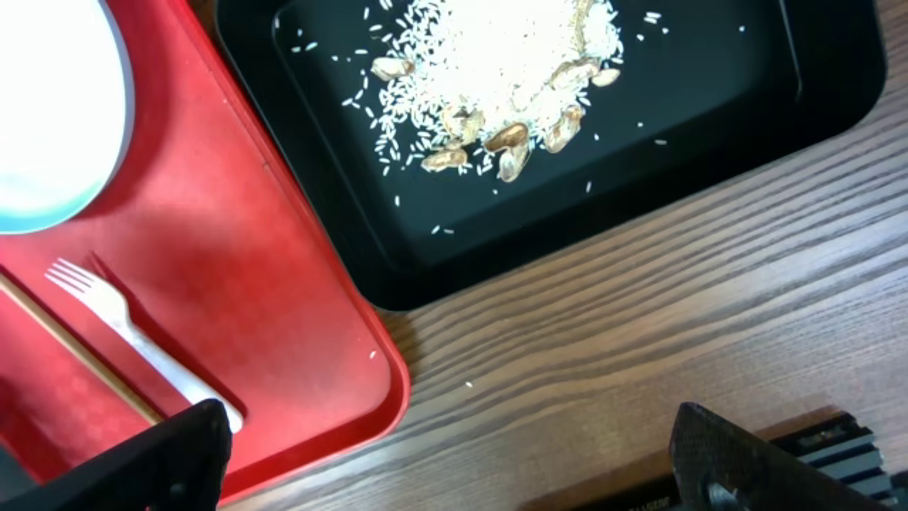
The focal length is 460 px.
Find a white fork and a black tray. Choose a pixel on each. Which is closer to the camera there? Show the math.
White fork: pixel (80, 283), depth ≈ 30.2 cm
Black tray: pixel (742, 85), depth ≈ 24.4 cm
Depths: 24.4 < 30.2
Closer: black tray
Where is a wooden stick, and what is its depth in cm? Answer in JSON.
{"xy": [64, 335], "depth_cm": 31.6}
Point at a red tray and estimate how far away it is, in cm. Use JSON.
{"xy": [200, 233], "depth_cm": 29.0}
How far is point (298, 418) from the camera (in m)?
0.326
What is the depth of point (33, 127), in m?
0.273
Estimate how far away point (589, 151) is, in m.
0.258
